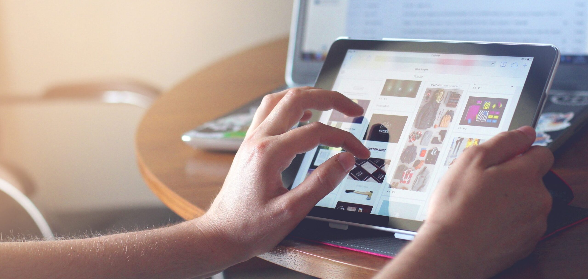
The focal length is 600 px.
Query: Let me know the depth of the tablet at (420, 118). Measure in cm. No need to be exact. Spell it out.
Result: Fifty-five centimetres.
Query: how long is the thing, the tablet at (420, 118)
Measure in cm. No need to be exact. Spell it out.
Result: Twenty-seven centimetres.
